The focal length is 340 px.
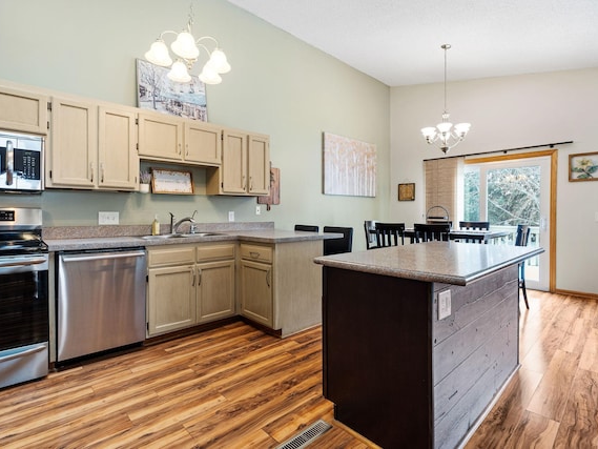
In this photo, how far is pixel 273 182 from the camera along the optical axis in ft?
14.3

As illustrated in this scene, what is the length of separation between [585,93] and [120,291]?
5952mm

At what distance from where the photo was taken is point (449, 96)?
18.4ft

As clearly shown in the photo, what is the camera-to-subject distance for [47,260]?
230cm

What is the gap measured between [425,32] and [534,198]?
2.83 metres

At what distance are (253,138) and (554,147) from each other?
4.17 m

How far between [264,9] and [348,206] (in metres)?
2.99

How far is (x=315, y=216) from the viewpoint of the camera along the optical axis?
4968 mm

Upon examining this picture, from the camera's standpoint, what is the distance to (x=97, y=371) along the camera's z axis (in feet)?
7.82

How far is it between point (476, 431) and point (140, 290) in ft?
8.01

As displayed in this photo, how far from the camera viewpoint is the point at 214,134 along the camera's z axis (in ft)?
11.2

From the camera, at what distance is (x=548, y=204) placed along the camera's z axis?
478cm

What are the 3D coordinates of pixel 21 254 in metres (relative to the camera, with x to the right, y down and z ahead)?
(-1.80, 0.20, 2.20)

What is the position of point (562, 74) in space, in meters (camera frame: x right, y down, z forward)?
(3.62, -2.06, 4.63)

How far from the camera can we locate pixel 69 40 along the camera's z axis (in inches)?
112

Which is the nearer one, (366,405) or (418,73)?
(366,405)

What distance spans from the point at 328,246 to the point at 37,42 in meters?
3.22

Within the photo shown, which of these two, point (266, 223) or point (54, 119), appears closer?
point (54, 119)

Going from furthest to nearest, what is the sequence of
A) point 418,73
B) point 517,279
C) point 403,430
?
point 418,73 → point 517,279 → point 403,430

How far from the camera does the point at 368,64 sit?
5.30 metres

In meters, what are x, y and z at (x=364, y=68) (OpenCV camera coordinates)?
(1.06, -2.53, 5.50)

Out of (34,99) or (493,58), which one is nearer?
(34,99)

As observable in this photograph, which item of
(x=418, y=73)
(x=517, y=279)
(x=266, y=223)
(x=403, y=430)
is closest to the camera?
(x=403, y=430)
